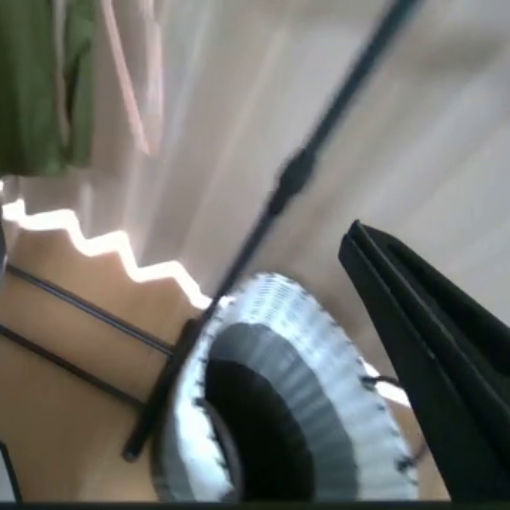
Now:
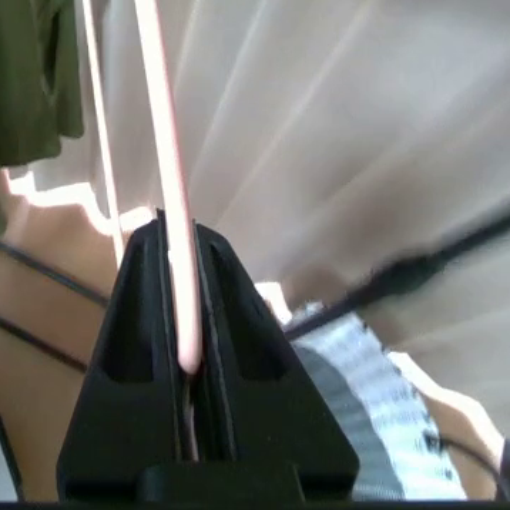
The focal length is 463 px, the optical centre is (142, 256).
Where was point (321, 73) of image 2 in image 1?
[248, 72]
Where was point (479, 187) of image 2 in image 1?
[386, 166]
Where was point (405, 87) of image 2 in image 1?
[311, 79]
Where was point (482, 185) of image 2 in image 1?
[388, 164]
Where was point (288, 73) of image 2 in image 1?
[224, 74]
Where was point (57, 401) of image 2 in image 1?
[41, 390]
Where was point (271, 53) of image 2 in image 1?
[209, 58]
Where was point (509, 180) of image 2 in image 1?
[406, 157]
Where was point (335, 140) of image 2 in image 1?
[269, 132]
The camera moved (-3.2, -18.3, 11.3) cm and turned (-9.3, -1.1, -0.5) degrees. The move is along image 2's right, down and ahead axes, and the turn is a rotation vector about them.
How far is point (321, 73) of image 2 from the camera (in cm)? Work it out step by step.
Same point in image 1: (248, 72)
Lens distortion: small
Corrected for the turn = (248, 72) rotated by (9.3, 1.1, 0.5) degrees = (269, -22)
Disparity in y = -22 − 73 = -95 px
Pixels from centre = -22 − 256 = -278 px
Depth = (focal length × move down − pixels from centre × move ahead) ÷ disparity = (463 × (-18.3) − (-278) × 11.3) ÷ (-95) = (-8472.9 − (-3141.4)) ÷ (-95) = -5331.5 ÷ (-95) = 56.1 cm
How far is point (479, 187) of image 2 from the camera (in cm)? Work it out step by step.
Same point in image 1: (386, 166)
Lens distortion: too large to triangulate
Estimated depth ≈ 64.1 cm
